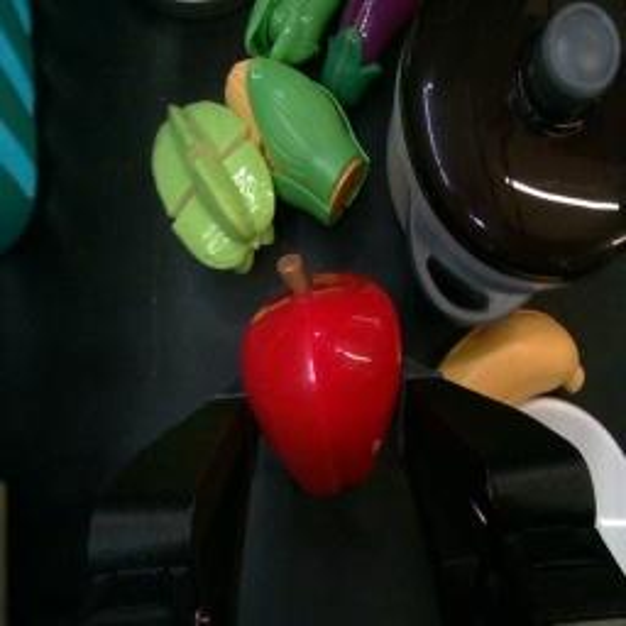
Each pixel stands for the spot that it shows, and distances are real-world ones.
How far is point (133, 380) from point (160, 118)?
11.2 centimetres

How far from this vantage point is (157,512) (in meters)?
0.07

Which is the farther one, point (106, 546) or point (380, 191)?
point (380, 191)

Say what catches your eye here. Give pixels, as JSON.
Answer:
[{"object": "dark pot lid", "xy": [539, 147]}, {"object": "apple", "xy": [321, 375]}, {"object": "split green vegetable", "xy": [216, 187]}]

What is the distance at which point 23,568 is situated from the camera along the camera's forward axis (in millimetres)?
201

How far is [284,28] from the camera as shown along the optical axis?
0.665 ft

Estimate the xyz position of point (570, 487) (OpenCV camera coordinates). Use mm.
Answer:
(49, 24, 72)

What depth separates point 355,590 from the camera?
204mm

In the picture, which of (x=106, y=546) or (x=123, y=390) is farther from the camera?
(x=123, y=390)

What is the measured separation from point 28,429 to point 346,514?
0.576 feet

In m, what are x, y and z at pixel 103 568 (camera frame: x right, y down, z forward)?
(-0.038, 0.034, 0.069)

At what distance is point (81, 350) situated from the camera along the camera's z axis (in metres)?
0.21

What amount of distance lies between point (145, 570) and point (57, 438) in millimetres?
175

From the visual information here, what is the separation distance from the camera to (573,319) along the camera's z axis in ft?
0.70

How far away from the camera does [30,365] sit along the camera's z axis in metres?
0.21

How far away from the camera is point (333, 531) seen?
20.5 cm

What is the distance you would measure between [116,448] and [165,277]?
0.07m
